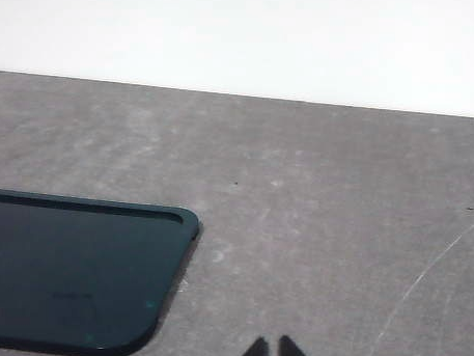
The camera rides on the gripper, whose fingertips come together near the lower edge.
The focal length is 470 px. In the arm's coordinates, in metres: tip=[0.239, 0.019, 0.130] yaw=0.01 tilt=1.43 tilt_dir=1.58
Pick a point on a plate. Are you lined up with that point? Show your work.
Plate: pixel (46, 268)
Where the gripper would land if lowered straight down: below the image
Gap right in the image ≈ -0.154 m
Gap up in the image ≈ 0.182 m
Image right, in the arm's axes = (cos(yaw), sin(yaw)) = (cos(0.01), sin(0.01)) = (1.000, 0.010)
Image up, in the arm's axes = (-sin(yaw), cos(yaw)) = (-0.010, 1.000)
Move = gap right · image right + gap up · image up = -0.154 · (1.000, 0.010) + 0.182 · (-0.010, 1.000) = (-0.156, 0.180) m
Target = tip + move = (0.239, 0.019) + (-0.156, 0.180) = (0.083, 0.199) m
Distance to move = √((-0.156)² + 0.180²) = 0.238 m
Lined up (within 0.02 m)? 0.238 ≥ 0.02, so no
